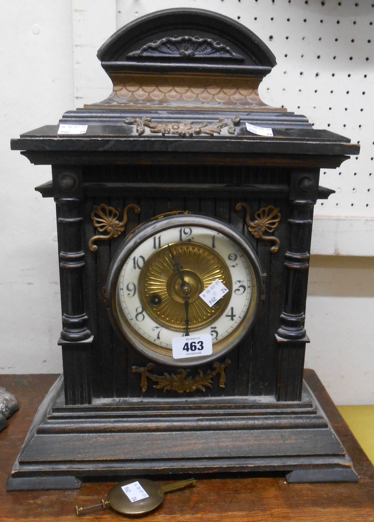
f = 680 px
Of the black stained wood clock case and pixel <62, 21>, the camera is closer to the black stained wood clock case.
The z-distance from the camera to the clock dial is 64.2 cm.
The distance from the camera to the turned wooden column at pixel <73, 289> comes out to 63.4 cm.
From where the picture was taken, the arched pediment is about 65.3 cm away.
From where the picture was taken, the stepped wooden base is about 64.1 cm away.
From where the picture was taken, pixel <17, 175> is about 83.8 cm away.
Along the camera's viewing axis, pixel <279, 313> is 66.5 cm out.
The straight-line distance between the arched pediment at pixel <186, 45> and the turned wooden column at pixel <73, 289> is 25.8 cm.
